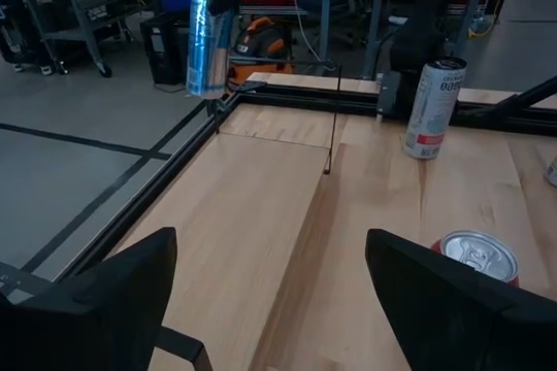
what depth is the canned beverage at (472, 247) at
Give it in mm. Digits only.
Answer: 269
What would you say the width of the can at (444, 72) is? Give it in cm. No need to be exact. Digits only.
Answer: 6
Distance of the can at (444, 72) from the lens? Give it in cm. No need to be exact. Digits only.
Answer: 48
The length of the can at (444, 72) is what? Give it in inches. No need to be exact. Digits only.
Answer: 6
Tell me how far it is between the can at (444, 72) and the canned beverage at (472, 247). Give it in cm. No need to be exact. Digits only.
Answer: 31
